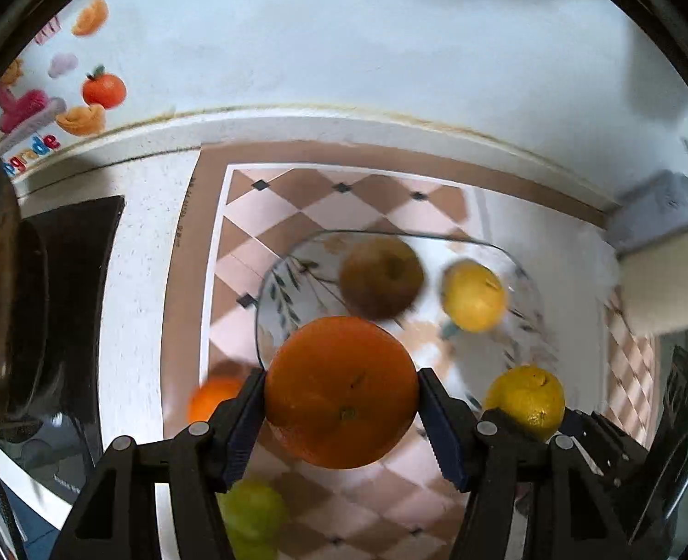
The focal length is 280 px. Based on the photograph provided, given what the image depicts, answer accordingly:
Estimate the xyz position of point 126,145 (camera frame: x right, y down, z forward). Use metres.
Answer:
(-0.263, -0.170, 0.238)

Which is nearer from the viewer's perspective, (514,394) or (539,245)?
(514,394)

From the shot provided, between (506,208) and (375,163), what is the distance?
17.3 cm

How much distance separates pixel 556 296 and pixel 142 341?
18.54 inches

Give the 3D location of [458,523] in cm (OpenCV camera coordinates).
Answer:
(12.7, 26.2, 20.1)

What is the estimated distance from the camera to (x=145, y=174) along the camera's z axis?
10.20 inches

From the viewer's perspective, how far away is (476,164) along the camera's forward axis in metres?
0.313

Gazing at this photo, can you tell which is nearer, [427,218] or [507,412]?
[507,412]

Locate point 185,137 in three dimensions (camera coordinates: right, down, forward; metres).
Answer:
(-0.179, -0.165, 0.255)

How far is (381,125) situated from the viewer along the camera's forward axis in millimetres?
266

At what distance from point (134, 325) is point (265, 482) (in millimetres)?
194

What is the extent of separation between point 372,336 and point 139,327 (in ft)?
0.785

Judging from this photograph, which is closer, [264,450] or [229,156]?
[264,450]

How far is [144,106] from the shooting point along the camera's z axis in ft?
0.670

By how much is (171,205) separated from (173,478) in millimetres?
282

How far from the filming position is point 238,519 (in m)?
0.150

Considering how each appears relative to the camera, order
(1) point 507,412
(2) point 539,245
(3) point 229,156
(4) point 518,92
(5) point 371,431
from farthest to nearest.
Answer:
(2) point 539,245, (3) point 229,156, (4) point 518,92, (1) point 507,412, (5) point 371,431

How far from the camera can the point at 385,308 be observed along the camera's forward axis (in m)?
0.194

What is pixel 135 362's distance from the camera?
0.683 feet

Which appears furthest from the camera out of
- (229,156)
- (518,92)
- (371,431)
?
(229,156)

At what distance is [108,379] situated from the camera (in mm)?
198

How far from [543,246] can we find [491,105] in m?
0.189

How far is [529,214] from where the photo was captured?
0.310 m
